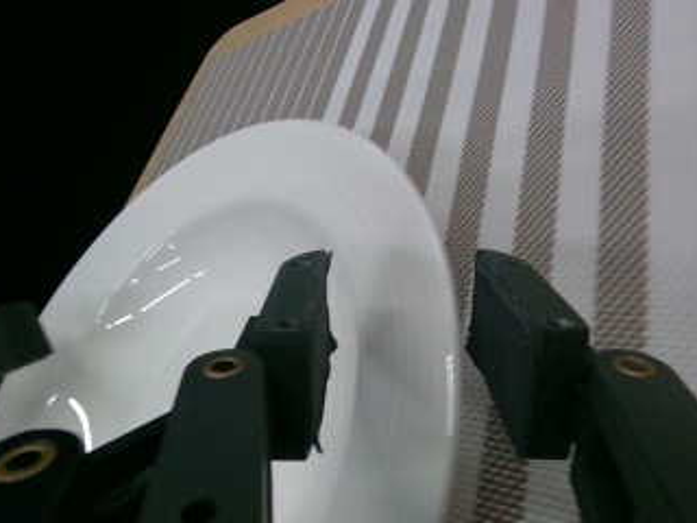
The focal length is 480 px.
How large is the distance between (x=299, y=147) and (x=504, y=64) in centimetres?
8.2

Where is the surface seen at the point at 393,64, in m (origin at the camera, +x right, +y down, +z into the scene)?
(0.020, -0.089, 0.213)

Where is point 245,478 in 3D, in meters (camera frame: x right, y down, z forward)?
(-0.011, 0.023, 0.050)

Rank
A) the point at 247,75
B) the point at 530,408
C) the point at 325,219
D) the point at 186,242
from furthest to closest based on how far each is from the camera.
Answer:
1. the point at 247,75
2. the point at 186,242
3. the point at 325,219
4. the point at 530,408

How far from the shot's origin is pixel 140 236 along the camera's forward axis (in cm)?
20.7

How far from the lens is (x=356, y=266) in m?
0.124

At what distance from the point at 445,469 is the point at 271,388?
3.3cm

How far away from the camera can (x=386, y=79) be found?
210mm

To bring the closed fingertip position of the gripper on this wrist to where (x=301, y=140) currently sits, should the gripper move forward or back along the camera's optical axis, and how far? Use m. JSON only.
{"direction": "forward", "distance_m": 0.047}

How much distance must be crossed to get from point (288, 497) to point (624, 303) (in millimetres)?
106

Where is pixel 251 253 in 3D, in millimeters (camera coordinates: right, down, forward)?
(-37, -3, 182)

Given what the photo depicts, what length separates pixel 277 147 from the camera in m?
0.167

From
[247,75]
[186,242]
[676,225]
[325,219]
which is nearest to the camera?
[676,225]

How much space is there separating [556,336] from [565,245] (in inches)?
2.60

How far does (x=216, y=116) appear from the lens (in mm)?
300

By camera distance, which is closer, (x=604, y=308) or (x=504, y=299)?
(x=504, y=299)

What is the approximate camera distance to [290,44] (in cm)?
28.6

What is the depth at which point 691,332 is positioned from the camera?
9.9 centimetres

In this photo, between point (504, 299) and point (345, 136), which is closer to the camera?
point (504, 299)

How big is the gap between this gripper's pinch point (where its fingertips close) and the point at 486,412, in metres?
0.039

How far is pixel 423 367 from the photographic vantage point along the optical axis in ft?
0.308

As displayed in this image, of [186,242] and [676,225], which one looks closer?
[676,225]

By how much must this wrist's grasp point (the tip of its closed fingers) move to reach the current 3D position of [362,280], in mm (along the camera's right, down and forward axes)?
(-9, -2, 8)

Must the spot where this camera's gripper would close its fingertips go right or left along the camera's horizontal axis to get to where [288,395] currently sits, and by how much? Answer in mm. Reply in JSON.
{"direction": "left", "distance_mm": 22}

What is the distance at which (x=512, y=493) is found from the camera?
0.105m

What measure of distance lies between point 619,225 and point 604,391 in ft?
0.236

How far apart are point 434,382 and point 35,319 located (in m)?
0.160
